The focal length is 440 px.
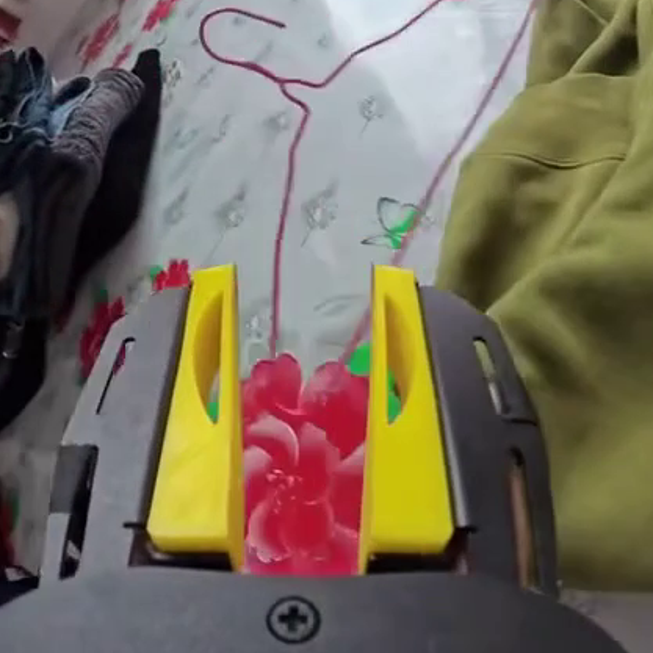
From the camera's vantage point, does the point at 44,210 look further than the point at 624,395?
Yes

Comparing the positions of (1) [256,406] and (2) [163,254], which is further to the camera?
(2) [163,254]

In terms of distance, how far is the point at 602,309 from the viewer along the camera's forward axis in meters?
0.15

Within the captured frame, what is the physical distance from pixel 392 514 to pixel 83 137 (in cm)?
54.1

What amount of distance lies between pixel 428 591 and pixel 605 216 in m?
0.17

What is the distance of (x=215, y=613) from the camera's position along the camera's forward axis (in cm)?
4.8

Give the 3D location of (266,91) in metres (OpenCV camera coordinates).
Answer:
(-0.066, -0.275, 0.466)

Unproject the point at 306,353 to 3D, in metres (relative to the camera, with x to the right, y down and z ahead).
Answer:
(-0.016, 0.022, 0.357)

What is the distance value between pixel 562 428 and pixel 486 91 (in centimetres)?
27.5

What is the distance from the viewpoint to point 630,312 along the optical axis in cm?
15.0

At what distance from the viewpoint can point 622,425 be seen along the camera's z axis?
0.480 feet

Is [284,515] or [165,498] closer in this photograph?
[165,498]

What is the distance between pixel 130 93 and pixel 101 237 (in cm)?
22.7

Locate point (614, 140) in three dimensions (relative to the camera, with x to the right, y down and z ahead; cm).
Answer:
(16.8, -10.1, 20.9)

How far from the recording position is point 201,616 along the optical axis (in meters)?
0.05

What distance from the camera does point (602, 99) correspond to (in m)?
0.22

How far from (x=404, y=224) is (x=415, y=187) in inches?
1.29

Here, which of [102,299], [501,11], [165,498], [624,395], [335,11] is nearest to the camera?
[165,498]

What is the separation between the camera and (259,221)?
0.42m

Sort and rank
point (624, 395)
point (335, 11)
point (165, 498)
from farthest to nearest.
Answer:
1. point (335, 11)
2. point (624, 395)
3. point (165, 498)

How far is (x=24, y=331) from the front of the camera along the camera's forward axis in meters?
0.64

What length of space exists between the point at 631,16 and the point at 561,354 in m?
0.25

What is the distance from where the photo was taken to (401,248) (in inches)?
12.89
